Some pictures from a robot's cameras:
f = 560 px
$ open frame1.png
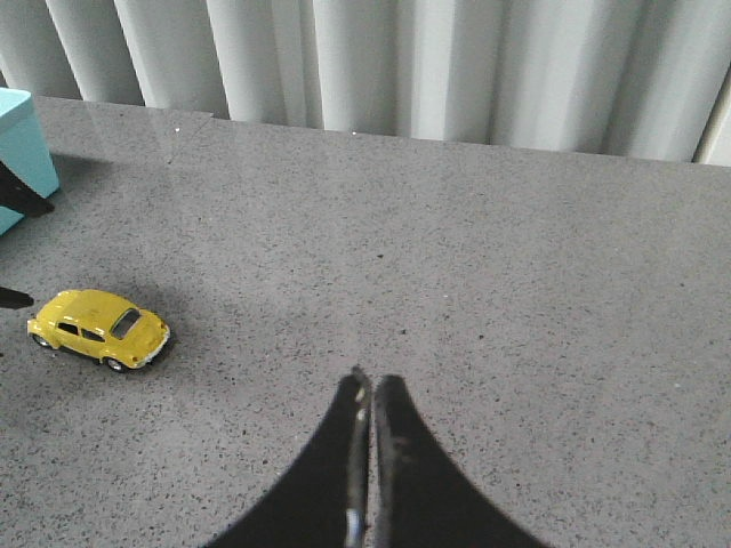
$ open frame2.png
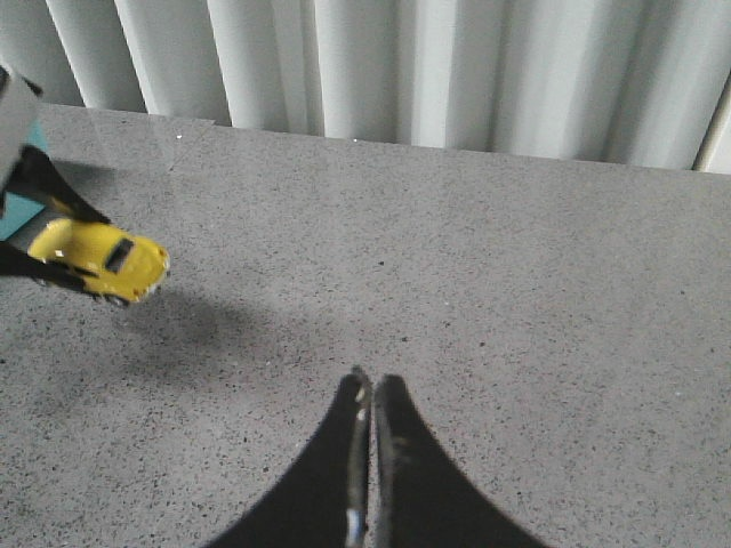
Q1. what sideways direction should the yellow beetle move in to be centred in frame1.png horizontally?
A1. right

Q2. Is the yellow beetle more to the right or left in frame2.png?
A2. left

